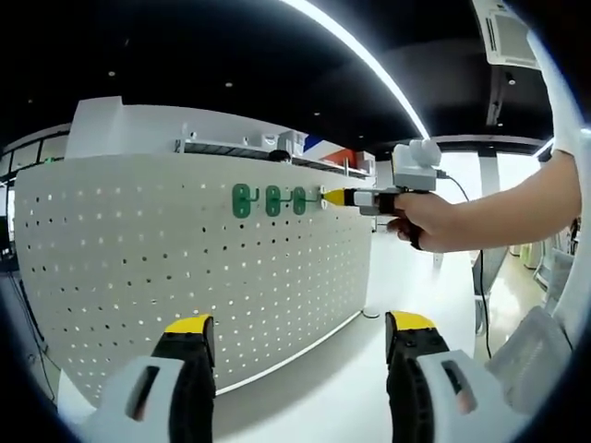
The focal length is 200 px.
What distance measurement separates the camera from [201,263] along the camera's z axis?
213 millimetres

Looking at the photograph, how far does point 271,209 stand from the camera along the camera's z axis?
0.278m

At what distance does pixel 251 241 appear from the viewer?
0.259 metres

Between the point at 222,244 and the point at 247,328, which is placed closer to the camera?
the point at 222,244

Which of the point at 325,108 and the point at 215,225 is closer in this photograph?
the point at 215,225

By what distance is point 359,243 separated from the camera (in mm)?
463

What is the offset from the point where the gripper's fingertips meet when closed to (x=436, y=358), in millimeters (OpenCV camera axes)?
(58, 3, -75)

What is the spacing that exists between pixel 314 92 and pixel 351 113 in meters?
0.968

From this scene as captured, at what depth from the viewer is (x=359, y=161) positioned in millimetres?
4439

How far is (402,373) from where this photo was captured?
56 mm

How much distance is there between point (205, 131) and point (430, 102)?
3.830 meters

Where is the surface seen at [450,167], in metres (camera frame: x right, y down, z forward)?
(4.348, -1.663, 4.158)

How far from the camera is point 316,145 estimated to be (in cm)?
401.1

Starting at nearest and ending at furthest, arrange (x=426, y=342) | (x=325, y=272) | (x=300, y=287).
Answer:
(x=426, y=342) < (x=300, y=287) < (x=325, y=272)

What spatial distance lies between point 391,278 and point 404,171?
0.663 metres

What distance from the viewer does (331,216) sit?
0.374 meters

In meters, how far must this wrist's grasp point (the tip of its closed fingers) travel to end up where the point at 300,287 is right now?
0.215

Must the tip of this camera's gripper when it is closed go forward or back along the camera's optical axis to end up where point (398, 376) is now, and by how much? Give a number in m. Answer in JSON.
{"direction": "back", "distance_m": 0.066}

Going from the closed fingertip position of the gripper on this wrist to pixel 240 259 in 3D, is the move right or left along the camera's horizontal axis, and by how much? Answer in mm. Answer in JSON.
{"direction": "left", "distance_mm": 74}

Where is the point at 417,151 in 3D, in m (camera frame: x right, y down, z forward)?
(0.157, -0.097, 0.208)

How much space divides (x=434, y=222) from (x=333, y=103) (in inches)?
128.74

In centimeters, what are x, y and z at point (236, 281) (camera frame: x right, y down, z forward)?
(-8.3, 7.6, 24.7)

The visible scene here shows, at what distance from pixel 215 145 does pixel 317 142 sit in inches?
100.82

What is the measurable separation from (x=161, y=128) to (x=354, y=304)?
2834mm

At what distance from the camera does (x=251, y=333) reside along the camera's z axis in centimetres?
26.7

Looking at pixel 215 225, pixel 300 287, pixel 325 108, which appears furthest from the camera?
pixel 325 108
